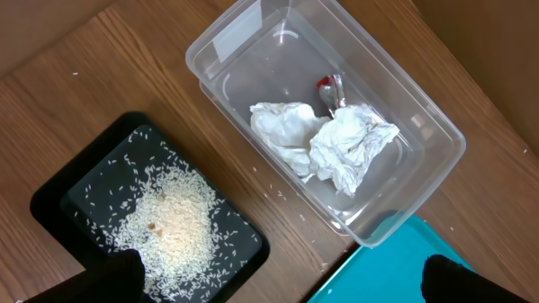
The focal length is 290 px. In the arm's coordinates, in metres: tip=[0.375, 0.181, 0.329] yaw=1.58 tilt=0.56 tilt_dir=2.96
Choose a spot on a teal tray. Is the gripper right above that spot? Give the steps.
Teal tray: at (370, 293)
Spot straight below the gripper: (256, 205)
Error right in the picture ~ 0.170 m
Error up in the picture ~ -0.128 m
Picture right, in the arm's axes = (cos(yaw), sin(yaw)) = (cos(1.58), sin(1.58)) = (-0.009, 1.000)
Picture up, in the arm's axes = (-sin(yaw), cos(yaw)) = (-1.000, -0.009)
Move = error right * picture right + error up * picture up = 0.170 * (-0.009, 1.000) + (-0.128) * (-1.000, -0.009) = (0.126, 0.171) m
Target = tip + move = (0.375, 0.181) + (0.126, 0.171) = (0.501, 0.352) m
Distance to move = sqrt(0.126**2 + 0.171**2) = 0.212 m
Lined up (within 0.02 m)? 0.212 >= 0.02, so no
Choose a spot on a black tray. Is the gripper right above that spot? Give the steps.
Black tray: at (132, 144)
Spot straight below the gripper: (256, 205)
Error right in the picture ~ -0.176 m
Error up in the picture ~ 0.086 m
Picture right, in the arm's axes = (cos(yaw), sin(yaw)) = (cos(1.58), sin(1.58)) = (-0.009, 1.000)
Picture up, in the arm's axes = (-sin(yaw), cos(yaw)) = (-1.000, -0.009)
Move = error right * picture right + error up * picture up = -0.176 * (-0.009, 1.000) + 0.086 * (-1.000, -0.009) = (-0.084, -0.177) m
Target = tip + move = (0.375, 0.181) + (-0.084, -0.177) = (0.291, 0.004) m
Distance to move = sqrt((-0.084)**2 + (-0.177)**2) = 0.196 m
Lined up (within 0.02 m)? 0.196 >= 0.02, so no
